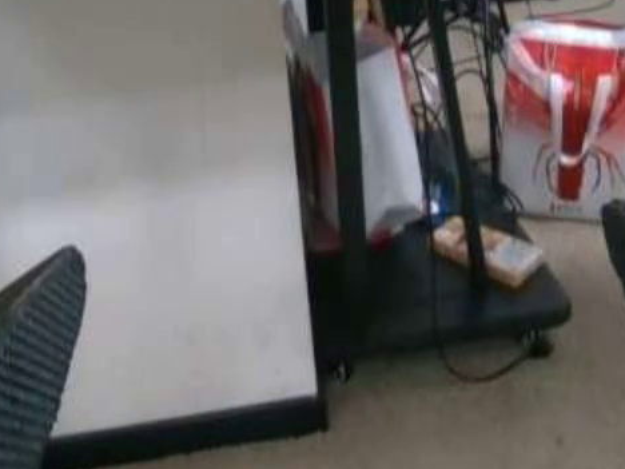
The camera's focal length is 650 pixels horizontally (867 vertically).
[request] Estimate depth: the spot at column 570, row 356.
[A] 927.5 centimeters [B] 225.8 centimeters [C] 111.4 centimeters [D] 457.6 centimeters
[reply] C
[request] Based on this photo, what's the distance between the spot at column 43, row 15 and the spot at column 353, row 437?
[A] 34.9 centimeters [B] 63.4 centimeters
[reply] B
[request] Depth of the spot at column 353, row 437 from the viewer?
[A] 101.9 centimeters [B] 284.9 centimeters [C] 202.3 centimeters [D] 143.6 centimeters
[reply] A
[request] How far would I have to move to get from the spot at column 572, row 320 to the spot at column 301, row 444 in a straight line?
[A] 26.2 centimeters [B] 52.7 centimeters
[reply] B
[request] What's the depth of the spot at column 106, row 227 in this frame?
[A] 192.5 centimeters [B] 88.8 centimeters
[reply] B
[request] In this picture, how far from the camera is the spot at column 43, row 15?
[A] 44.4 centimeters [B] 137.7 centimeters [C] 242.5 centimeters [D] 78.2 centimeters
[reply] D
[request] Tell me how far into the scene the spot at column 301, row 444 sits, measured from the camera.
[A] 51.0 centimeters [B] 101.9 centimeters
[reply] B
